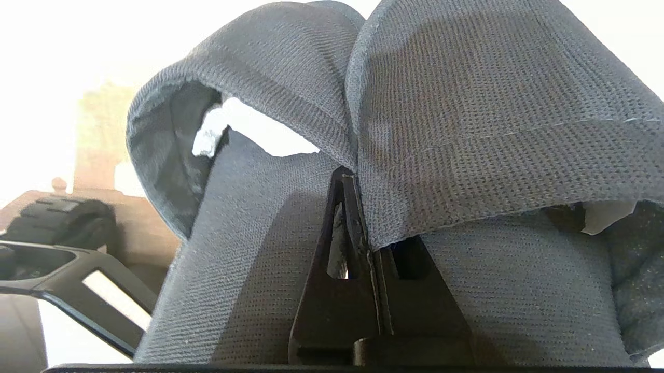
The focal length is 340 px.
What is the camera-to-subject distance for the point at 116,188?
0.47 meters

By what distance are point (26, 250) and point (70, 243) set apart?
8.2 cm

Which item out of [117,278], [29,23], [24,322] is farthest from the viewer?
[29,23]

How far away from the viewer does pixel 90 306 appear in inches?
10.41

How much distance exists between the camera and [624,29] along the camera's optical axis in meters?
0.44

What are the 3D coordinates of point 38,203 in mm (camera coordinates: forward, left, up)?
(388, 345, -19)

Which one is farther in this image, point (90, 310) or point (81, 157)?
point (81, 157)

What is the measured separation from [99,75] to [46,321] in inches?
12.80

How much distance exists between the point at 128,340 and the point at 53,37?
15.86 inches

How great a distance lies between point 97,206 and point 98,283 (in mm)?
193

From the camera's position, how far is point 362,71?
0.458 feet

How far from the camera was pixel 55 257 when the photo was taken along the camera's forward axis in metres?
0.30

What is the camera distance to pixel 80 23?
0.42m

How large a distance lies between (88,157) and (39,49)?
145 mm

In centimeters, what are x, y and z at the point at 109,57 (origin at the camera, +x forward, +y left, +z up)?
(43.3, 29.3, 17.1)

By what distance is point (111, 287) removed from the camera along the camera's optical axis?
29.4cm

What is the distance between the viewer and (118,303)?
28.9cm

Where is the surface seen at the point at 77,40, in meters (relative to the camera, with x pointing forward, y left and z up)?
(0.427, 0.330, 0.190)

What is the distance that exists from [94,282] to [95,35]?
0.33 meters

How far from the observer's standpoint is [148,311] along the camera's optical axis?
0.31 m

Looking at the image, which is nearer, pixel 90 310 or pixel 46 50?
pixel 90 310

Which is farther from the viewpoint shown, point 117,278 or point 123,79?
point 123,79

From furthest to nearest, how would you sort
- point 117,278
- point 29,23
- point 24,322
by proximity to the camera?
1. point 29,23
2. point 117,278
3. point 24,322
